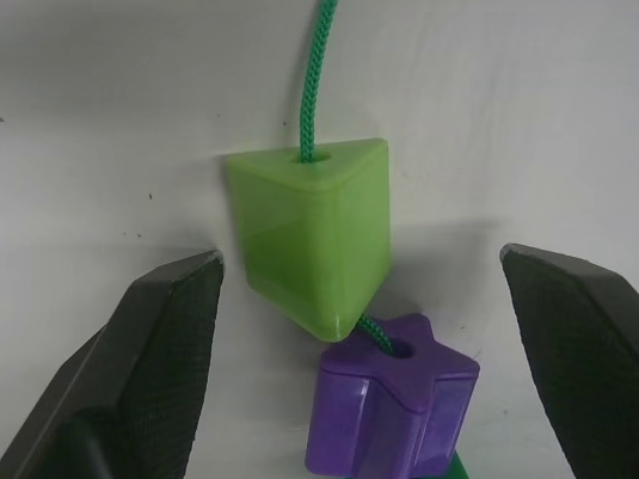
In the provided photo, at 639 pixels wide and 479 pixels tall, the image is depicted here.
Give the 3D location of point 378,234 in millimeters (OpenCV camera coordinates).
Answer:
(12, -1, 96)

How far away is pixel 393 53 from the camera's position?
0.304 feet

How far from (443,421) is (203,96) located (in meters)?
0.085

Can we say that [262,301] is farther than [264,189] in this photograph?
Yes

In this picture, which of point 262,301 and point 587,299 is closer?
point 587,299

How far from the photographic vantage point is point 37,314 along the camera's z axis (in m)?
0.105

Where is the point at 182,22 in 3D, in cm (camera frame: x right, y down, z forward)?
(-2.5, -4.0, 8.5)

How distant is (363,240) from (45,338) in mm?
77

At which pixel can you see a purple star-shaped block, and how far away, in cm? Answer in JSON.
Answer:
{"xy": [399, 407], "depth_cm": 9.3}

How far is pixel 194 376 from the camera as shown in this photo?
3.22 inches

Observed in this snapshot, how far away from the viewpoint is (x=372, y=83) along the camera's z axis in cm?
9.4

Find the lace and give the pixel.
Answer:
(319, 43)

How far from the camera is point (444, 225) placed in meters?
0.110

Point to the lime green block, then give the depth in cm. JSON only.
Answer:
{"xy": [315, 228], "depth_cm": 8.0}

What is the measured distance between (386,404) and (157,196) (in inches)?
2.51

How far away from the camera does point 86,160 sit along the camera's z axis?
9.3 centimetres

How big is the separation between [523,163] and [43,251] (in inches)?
4.23

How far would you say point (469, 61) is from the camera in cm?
9.5

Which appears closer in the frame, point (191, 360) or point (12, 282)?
point (191, 360)

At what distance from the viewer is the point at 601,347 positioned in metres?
0.068
